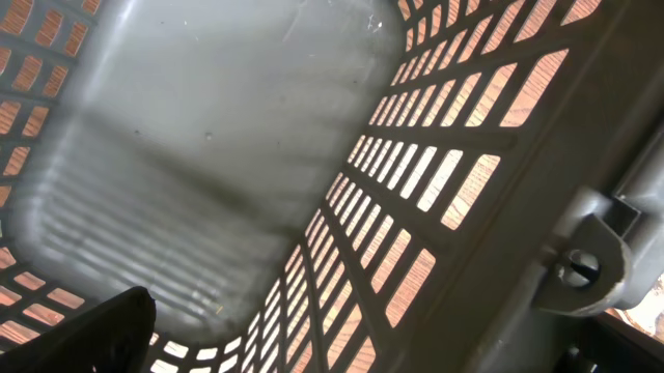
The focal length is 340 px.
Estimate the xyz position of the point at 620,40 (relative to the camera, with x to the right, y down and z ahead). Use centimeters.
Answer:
(6.6, -3.4, 7.6)

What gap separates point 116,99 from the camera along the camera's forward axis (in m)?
0.28

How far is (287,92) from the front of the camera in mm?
293

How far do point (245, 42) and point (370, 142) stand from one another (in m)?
0.14

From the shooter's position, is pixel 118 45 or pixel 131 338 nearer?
pixel 131 338

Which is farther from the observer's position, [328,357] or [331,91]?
[331,91]

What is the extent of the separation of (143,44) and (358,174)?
0.693ft

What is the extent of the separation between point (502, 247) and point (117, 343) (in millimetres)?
96

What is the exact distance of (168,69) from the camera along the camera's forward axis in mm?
284

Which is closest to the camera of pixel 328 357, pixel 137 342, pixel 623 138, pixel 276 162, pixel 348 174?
pixel 623 138

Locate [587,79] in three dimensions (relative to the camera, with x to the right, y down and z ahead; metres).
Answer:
(0.062, -0.026, 0.081)

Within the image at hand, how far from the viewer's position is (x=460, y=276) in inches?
3.62

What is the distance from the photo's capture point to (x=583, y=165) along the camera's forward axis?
0.07 metres

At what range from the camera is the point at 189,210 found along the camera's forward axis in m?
0.31

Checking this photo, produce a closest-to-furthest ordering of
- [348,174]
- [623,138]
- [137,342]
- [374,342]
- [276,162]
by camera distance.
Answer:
[623,138], [137,342], [374,342], [348,174], [276,162]

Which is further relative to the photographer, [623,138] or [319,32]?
[319,32]

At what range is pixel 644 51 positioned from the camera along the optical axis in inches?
2.75

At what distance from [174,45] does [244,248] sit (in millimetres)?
186

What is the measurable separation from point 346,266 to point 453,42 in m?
0.14

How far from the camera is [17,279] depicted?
276 mm

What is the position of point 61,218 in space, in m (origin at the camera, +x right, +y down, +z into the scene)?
(-0.244, 0.027, 0.298)

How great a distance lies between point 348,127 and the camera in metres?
0.30

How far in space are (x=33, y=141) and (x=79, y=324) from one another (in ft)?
0.93
